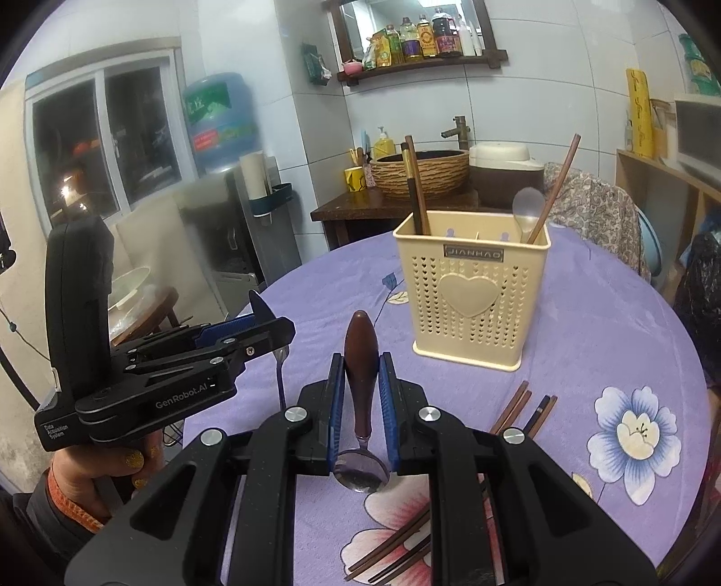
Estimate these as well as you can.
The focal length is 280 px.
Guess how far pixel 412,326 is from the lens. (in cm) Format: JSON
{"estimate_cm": 36.9}

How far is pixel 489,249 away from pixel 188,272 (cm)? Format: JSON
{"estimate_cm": 121.2}

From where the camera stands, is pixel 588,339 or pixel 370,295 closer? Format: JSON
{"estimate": "pixel 588,339"}

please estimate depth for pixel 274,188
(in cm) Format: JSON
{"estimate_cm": 100.3}

